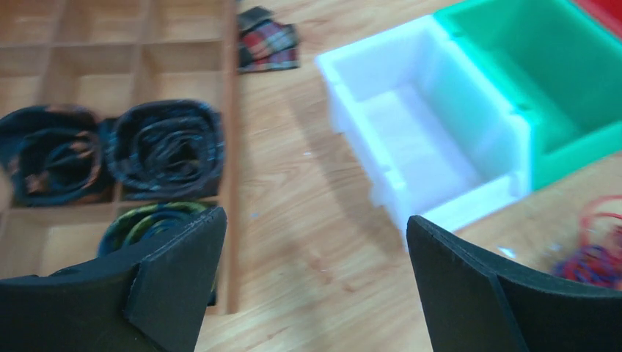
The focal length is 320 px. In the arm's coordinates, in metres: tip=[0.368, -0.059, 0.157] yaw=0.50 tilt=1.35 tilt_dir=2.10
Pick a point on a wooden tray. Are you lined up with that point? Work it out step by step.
Wooden tray: pixel (106, 55)
Where the gripper would land if lowered vertically: (331, 275)
Error right in the image ≈ -0.228 m
Error up in the image ≈ 0.204 m
Image right, in the arm's axes = (cos(yaw), sin(yaw)) = (cos(0.50), sin(0.50)) = (0.878, 0.479)
Image up, in the arm's axes = (-sin(yaw), cos(yaw)) = (-0.479, 0.878)
Move = error right × image right + error up × image up = -0.228 × (0.878, 0.479) + 0.204 × (-0.479, 0.878) = (-0.298, 0.070) m
Target = tip + move = (0.368, -0.059) + (-0.298, 0.070) = (0.070, 0.011) m
Length of the move = √((-0.298)² + 0.070²) = 0.306 m
Lined up (within 0.02 m)? 0.306 ≥ 0.02, so no
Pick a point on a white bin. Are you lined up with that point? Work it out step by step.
White bin: pixel (433, 128)
Where the gripper would land if lowered vertically: (331, 275)
Error right in the image ≈ 0.107 m
Error up in the image ≈ 0.150 m
Image right, in the arm's axes = (cos(yaw), sin(yaw)) = (cos(0.50), sin(0.50)) = (0.878, 0.479)
Image up, in the arm's axes = (-sin(yaw), cos(yaw)) = (-0.479, 0.878)
Move = error right × image right + error up × image up = 0.107 × (0.878, 0.479) + 0.150 × (-0.479, 0.878) = (0.022, 0.183) m
Target = tip + move = (0.368, -0.059) + (0.022, 0.183) = (0.390, 0.124) m
Length of the move = √(0.022² + 0.183²) = 0.184 m
Lined up (within 0.02 m)? 0.184 ≥ 0.02, so no
